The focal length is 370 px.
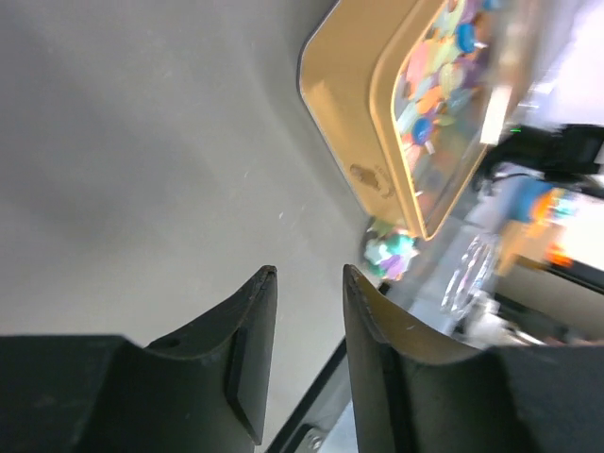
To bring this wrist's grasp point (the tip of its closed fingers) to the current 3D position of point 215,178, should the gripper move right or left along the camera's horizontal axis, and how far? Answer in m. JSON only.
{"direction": "left", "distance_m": 0.046}

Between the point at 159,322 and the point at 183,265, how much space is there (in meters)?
0.033

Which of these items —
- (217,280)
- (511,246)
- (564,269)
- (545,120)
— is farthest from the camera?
(564,269)

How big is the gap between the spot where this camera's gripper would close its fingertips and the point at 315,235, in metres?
0.125

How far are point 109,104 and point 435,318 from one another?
26.56 inches

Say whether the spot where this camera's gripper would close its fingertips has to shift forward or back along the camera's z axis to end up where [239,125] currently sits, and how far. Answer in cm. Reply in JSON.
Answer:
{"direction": "forward", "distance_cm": 2.9}

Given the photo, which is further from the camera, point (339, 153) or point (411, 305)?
point (411, 305)

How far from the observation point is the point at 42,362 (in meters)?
0.033

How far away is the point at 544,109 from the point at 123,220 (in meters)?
0.843

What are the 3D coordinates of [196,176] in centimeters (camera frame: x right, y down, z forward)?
(-5.1, -2.3, 17.2)

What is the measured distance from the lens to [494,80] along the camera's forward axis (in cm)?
33.9

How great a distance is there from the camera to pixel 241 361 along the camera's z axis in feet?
0.240

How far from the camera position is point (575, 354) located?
32mm

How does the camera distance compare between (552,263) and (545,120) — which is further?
(552,263)

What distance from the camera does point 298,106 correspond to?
205 millimetres

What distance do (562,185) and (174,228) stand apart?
56.2 centimetres

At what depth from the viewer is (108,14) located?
11.9cm

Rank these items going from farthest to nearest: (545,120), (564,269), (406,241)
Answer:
(564,269), (545,120), (406,241)

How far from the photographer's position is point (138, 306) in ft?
0.575

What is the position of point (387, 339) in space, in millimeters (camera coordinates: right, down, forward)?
(16, 23, 75)

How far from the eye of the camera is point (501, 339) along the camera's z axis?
102.4 cm

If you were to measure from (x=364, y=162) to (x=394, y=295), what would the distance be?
285 millimetres

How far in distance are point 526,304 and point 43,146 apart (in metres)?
4.937

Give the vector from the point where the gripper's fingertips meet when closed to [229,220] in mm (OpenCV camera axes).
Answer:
(-43, -23, 50)

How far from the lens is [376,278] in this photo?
1.347 feet

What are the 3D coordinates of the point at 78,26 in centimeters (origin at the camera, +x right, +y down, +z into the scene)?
(-7.2, -6.3, 11.4)

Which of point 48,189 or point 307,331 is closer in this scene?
point 48,189
